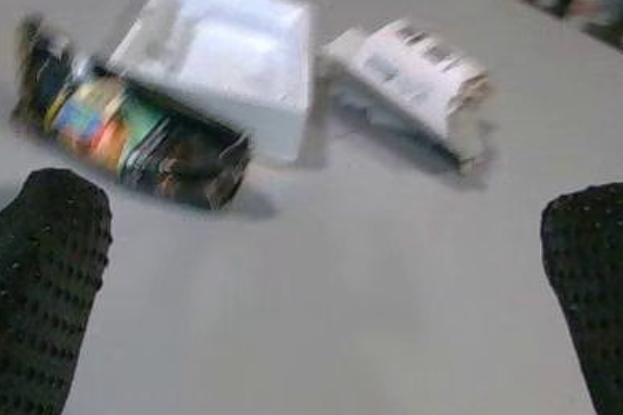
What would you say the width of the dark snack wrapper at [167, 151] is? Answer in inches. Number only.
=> 1.6
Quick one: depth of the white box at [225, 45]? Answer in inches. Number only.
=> 16.5
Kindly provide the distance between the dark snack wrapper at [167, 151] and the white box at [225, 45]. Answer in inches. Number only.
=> 6.3
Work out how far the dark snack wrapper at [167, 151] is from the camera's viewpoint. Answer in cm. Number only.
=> 27.6
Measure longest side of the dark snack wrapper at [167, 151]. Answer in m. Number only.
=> 0.109
